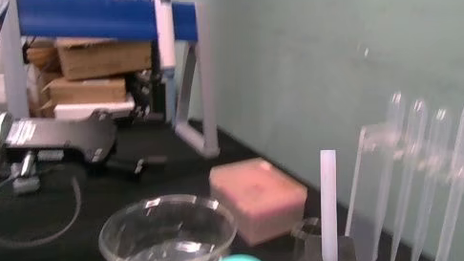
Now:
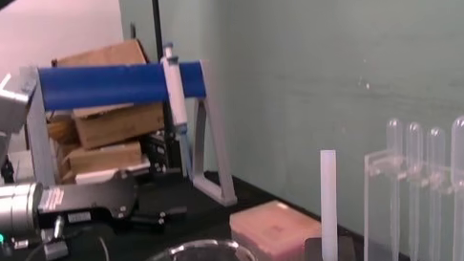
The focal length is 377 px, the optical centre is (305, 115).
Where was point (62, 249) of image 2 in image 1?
[32, 183]
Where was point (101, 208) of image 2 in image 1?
[75, 149]
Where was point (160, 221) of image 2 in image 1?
[138, 169]
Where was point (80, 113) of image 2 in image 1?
[64, 42]
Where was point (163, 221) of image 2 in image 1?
[141, 169]
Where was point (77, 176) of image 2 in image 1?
[57, 107]
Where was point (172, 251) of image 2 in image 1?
[146, 205]
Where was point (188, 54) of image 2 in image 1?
out of view
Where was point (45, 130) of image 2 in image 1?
[20, 55]
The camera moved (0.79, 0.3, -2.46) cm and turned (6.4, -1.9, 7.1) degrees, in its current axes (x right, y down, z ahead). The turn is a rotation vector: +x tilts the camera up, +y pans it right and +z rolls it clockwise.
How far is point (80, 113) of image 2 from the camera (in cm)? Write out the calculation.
Same point in image 1: (64, 42)
Lens distortion: small
With the camera's turn undone = (64, 42) rotated by (-6.4, 1.9, -7.1) degrees = (79, 114)
Parallax in x = 79 - 80 = -1 px, too small to triangulate
Depth by eye ~ 172.6 cm
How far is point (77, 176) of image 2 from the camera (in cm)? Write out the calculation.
Same point in image 1: (57, 107)
Lens distortion: small
With the camera's turn undone = (57, 107) rotated by (-6.4, 1.9, -7.1) degrees = (76, 178)
Parallax in y = 178 - 176 = 2 px, too small to triangulate
Depth by eye ~ 169.8 cm
